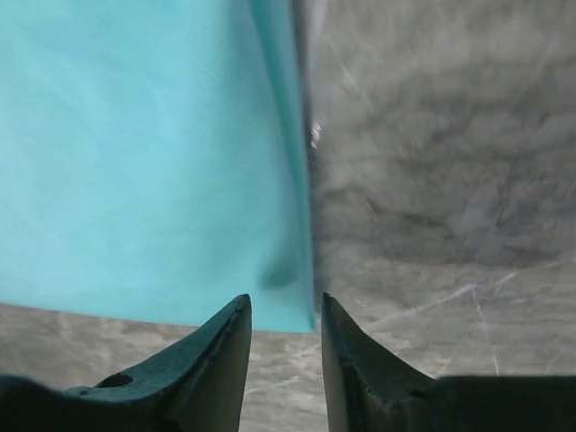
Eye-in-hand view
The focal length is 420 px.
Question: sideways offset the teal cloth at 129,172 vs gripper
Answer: Left by 6.3 cm

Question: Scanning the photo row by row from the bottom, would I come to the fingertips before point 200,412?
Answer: No

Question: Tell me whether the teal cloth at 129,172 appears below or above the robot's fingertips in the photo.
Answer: Above

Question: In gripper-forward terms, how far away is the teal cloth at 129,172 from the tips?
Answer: 4.8 cm

